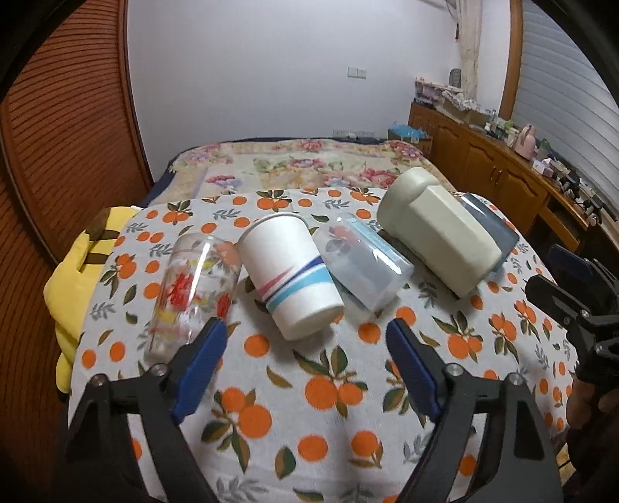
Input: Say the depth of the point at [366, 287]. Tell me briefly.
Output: The camera sees the point at [366, 287] at a depth of 18.9 centimetres.
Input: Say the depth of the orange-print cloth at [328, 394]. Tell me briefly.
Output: The camera sees the orange-print cloth at [328, 394] at a depth of 15.6 centimetres.
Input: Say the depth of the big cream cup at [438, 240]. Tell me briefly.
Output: The camera sees the big cream cup at [438, 240] at a depth of 20.5 centimetres.
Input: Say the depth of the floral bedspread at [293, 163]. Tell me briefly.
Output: The camera sees the floral bedspread at [293, 163] at a depth of 103.2 centimetres.
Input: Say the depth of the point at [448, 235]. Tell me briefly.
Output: The camera sees the point at [448, 235] at a depth of 19.8 centimetres.
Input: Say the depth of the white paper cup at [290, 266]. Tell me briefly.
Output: The camera sees the white paper cup at [290, 266] at a depth of 16.8 centimetres.
